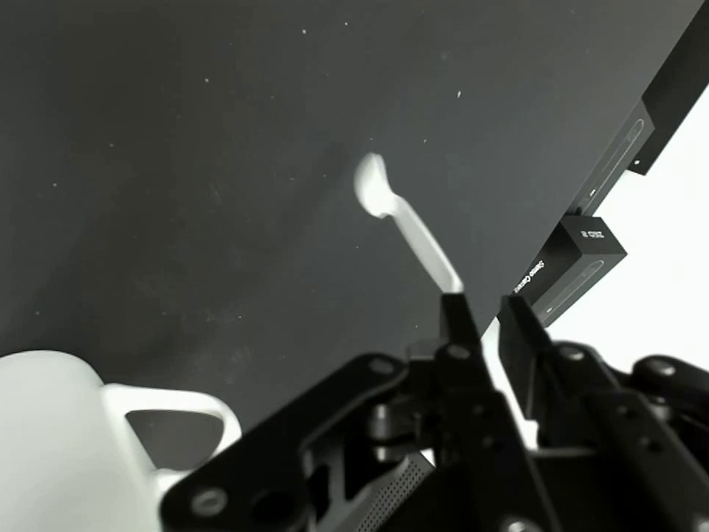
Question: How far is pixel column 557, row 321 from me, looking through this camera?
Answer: 920 mm.

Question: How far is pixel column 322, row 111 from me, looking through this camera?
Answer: 310 mm.

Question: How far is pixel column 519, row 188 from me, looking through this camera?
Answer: 453 mm.

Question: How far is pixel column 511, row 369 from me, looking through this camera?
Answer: 156 mm.

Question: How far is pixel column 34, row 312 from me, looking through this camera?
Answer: 272 mm.

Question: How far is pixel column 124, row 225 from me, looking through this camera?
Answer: 276 mm.

